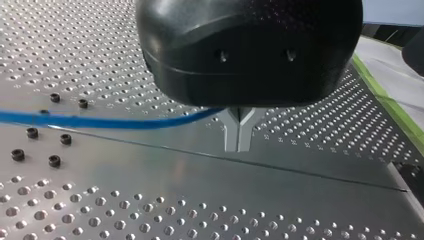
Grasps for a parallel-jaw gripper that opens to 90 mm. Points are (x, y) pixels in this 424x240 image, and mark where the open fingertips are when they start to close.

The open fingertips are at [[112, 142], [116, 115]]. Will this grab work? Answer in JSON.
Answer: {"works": true}

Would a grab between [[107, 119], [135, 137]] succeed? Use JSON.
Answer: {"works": false, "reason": "slips"}

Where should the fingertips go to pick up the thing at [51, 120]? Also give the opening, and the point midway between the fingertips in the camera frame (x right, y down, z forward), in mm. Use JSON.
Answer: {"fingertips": [[107, 139], [112, 117]], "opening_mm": 37, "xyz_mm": [-113, -1, 326]}

